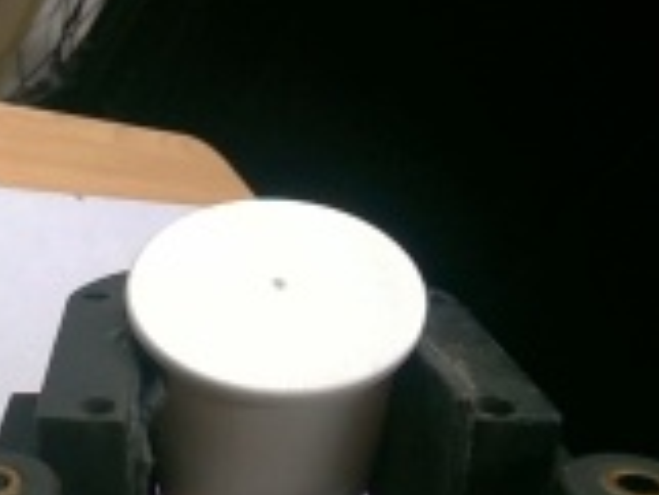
<question>Compare the depth of the spot at (153, 18) and the spot at (456, 407); which is closer to the camera?
[1] the spot at (153, 18)
[2] the spot at (456, 407)</question>
<answer>2</answer>
<question>For the spot at (239, 243) and the spot at (472, 259), whose distance to the camera is larger?
[1] the spot at (239, 243)
[2] the spot at (472, 259)</question>
<answer>2</answer>
<question>For the spot at (71, 357) and the spot at (63, 51), which is farther from the camera?
[1] the spot at (63, 51)
[2] the spot at (71, 357)</question>
<answer>1</answer>
<question>how far away is the white tube at (272, 460) from the camera in this shot
[1] 2.0 inches
[2] 1.2 inches
[3] 3.5 inches</question>
<answer>3</answer>
